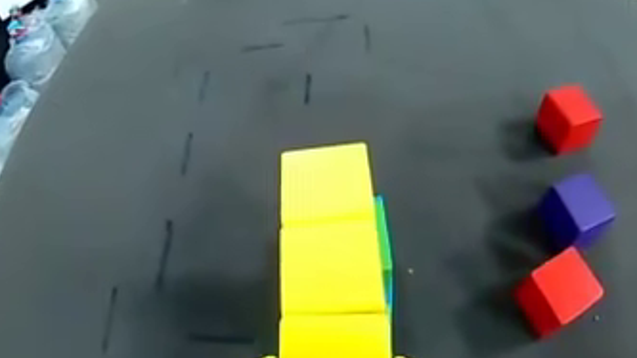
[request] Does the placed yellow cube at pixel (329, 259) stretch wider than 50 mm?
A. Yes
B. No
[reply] B.
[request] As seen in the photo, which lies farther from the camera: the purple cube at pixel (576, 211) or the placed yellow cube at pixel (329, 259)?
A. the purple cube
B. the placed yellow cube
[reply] A.
